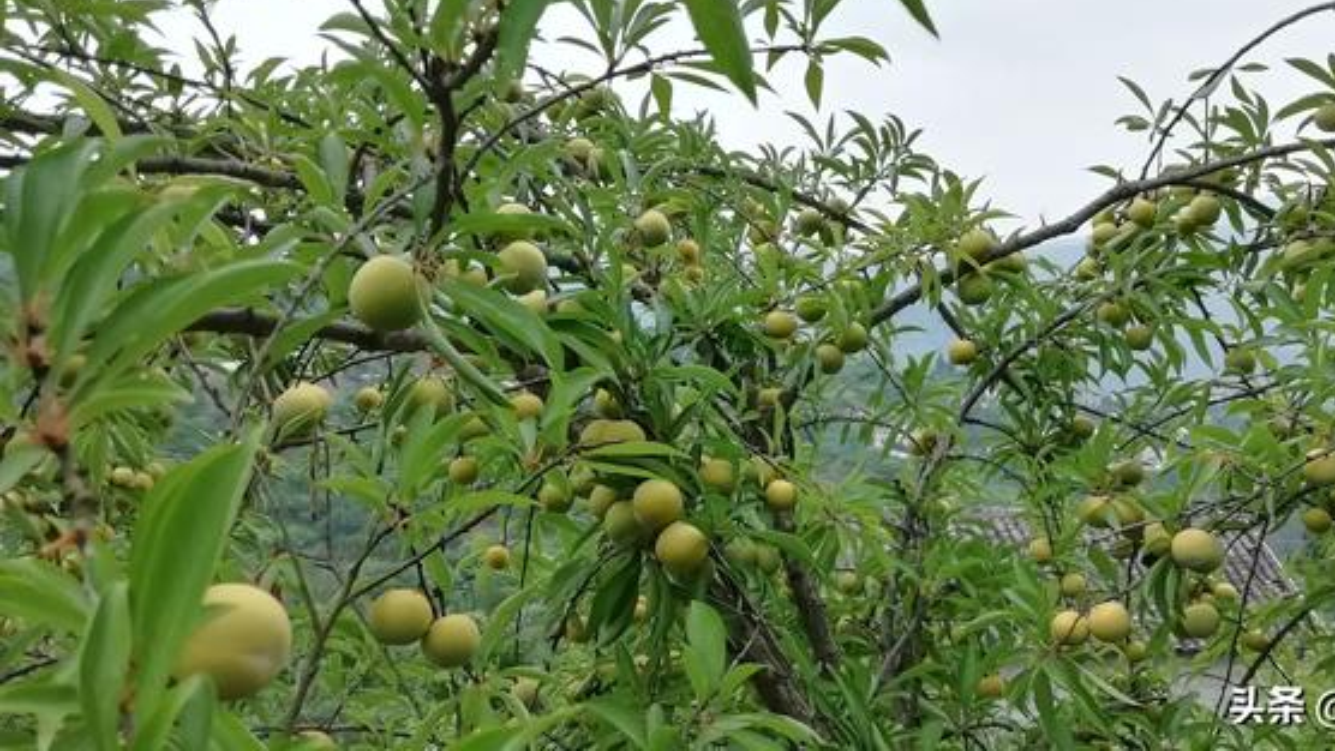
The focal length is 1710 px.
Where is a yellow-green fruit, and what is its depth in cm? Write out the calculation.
Pixel: (238, 641)
Edges: (214, 687), (267, 593)
Size in pixels = √((267 - 214)² + (687 - 593)²) = 108 px
True size ≈ 3.9 cm
Distance from the camera = focal length · true size / size in pixels = 1710 · 3.9 / 108 = 61.8 cm
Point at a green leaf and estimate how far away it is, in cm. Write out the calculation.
Pixel: (181, 555)
Edges: (140, 706), (222, 445)
Size in pixels = √((222 - 140)² + (706 - 445)²) = 274 px
True size ≈ 8.8 cm
Distance from the camera = focal length · true size / size in pixels = 1710 · 8.8 / 274 = 54.9 cm
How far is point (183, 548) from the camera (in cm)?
54.6
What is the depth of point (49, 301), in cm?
61.0
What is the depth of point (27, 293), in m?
0.603
